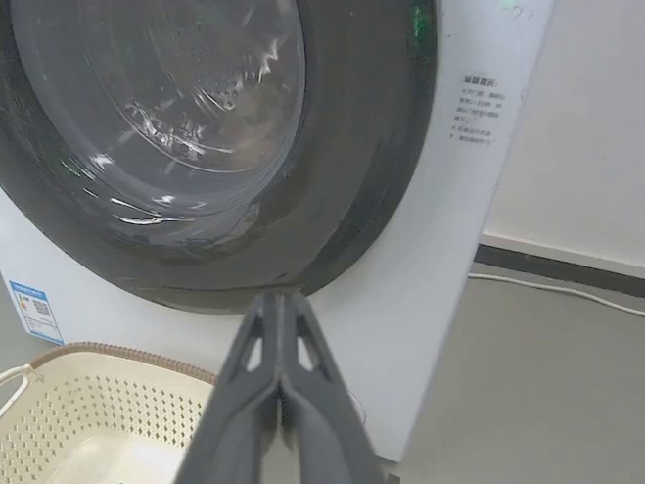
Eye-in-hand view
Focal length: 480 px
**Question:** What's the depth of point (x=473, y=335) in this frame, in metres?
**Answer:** 0.862 metres from the camera.

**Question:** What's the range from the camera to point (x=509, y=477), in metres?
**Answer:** About 0.637 metres.

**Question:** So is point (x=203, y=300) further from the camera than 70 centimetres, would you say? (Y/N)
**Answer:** N

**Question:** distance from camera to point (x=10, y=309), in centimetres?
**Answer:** About 81.0 centimetres from the camera.

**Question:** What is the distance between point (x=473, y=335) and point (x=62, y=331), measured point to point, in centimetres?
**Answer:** About 68.4 centimetres apart.

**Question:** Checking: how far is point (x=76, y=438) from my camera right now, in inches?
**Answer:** Approximately 23.3 inches.

